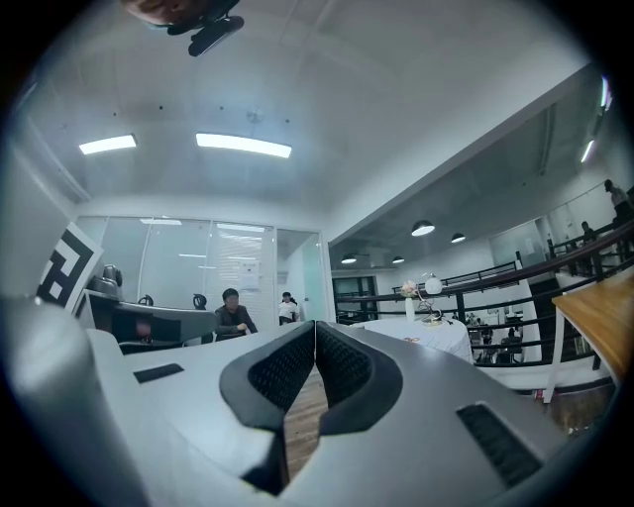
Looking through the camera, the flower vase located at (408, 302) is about 1.1 metres away.
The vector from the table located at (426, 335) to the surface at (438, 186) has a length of 3.7 metres.
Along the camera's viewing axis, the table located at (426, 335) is 0.7 metres out.
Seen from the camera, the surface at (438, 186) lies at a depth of 2.8 metres.
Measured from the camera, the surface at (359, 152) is 2.2 metres away.
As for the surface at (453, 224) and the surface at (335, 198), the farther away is the surface at (453, 224).
